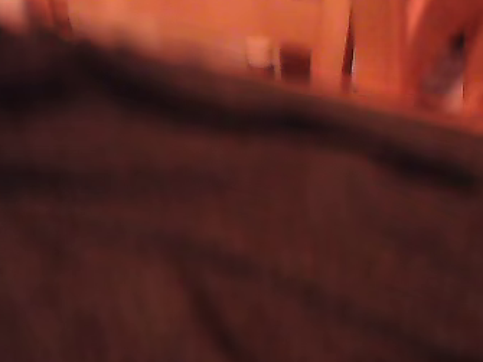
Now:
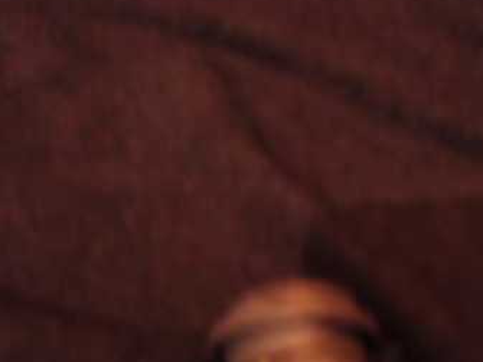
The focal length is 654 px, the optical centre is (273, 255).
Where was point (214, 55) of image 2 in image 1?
[186, 267]
